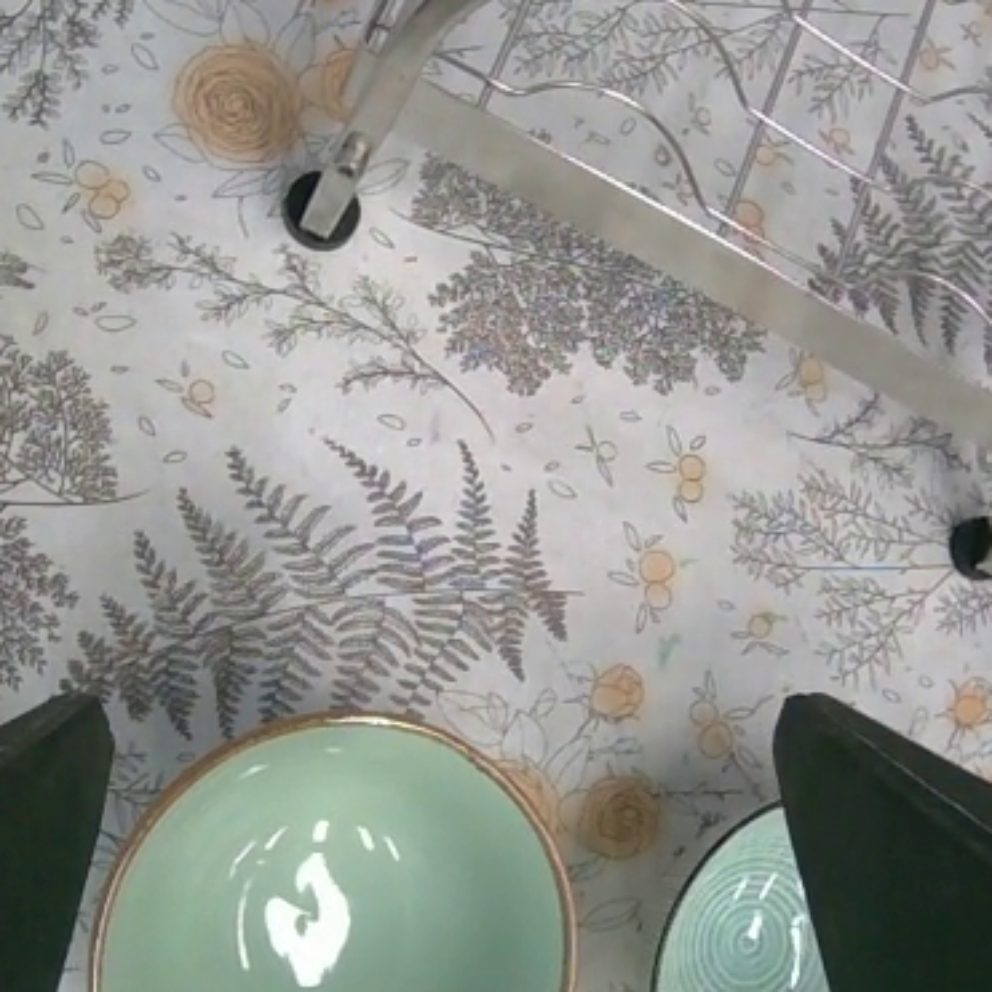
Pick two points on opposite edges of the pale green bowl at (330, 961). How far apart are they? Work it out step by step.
Physical span: about 11.8 cm
Edge pixels: (94, 953), (570, 953)
Apparent span = 570 - 94 = 476 px
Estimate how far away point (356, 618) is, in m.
0.35
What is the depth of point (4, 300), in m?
0.33
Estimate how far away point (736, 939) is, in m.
0.37
